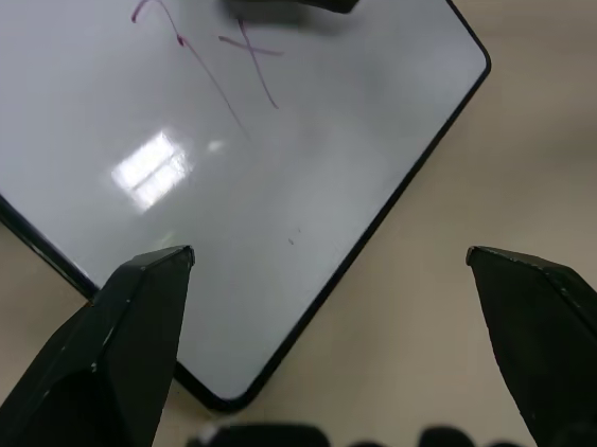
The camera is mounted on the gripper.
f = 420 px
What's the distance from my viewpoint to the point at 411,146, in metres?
Somewhere near 0.232 m.

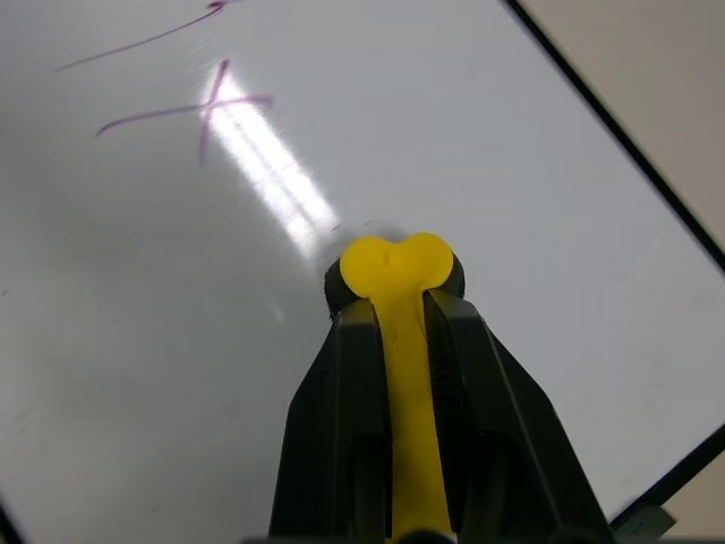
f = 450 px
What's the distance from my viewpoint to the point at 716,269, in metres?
Somewhere near 0.137 m.

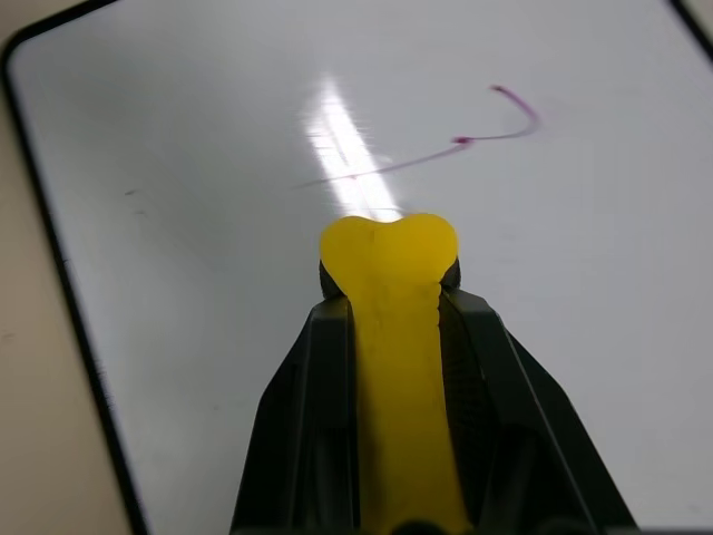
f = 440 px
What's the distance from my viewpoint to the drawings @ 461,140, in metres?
Somewhere near 0.137 m.

